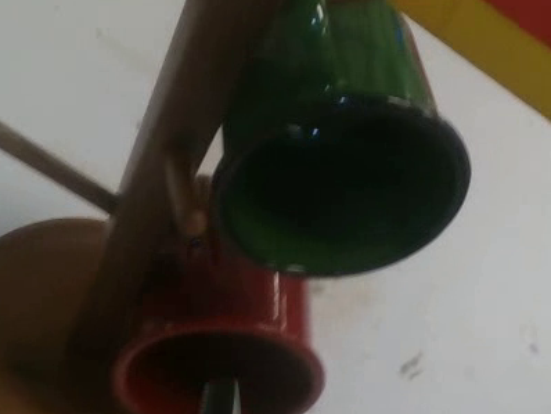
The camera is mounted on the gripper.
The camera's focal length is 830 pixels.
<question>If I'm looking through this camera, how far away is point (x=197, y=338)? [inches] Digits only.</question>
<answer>17.5</answer>
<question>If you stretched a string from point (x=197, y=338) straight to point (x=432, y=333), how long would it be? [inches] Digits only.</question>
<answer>7.5</answer>
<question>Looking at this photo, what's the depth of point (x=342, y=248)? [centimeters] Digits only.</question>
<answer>31.3</answer>
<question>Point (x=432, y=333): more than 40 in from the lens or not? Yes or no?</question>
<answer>no</answer>
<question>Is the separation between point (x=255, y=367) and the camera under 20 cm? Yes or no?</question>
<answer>no</answer>
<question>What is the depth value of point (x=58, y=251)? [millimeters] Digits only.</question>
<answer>471</answer>
